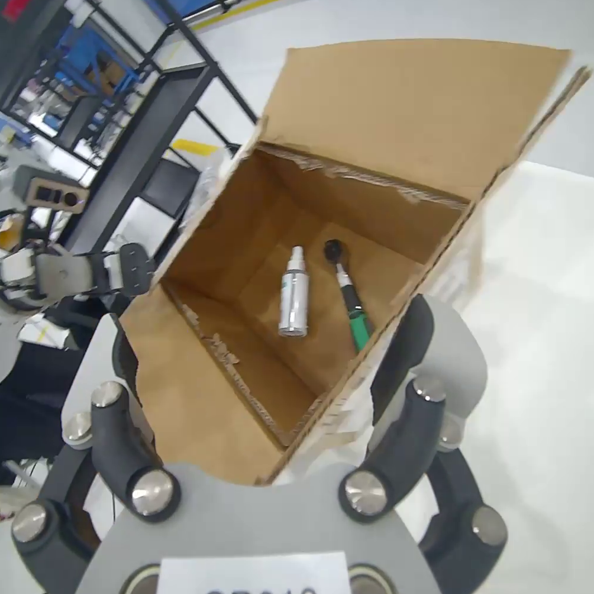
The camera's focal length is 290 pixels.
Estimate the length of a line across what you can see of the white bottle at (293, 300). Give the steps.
Real size ~ 13.4 cm
Edge pixels: (292, 336), (295, 247)
Apparent size = sqrt((295 - 292)**2 + (336 - 247)**2) = 89 px
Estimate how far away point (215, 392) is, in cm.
26.6
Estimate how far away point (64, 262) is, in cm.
29.2
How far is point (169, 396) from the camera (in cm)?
29.0
